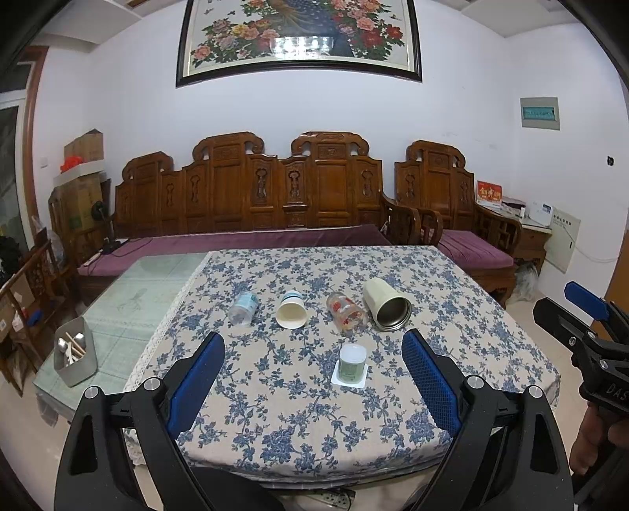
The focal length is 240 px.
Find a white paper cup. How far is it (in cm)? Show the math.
Location: (291, 309)
Endpoints: (275, 314), (305, 306)
Apparent size = √((305 - 275)² + (314 - 306)²) = 31 px
True size ≈ 7.1 cm
Depth = focal length × true size / apparent size = 240 × 7.1 / 31 = 55.0 cm
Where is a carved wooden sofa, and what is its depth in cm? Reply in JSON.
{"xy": [252, 197], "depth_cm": 153.2}
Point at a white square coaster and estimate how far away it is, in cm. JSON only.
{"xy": [357, 385], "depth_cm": 40.0}
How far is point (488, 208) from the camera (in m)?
1.425
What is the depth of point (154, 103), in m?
1.236
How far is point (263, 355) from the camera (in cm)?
46.7
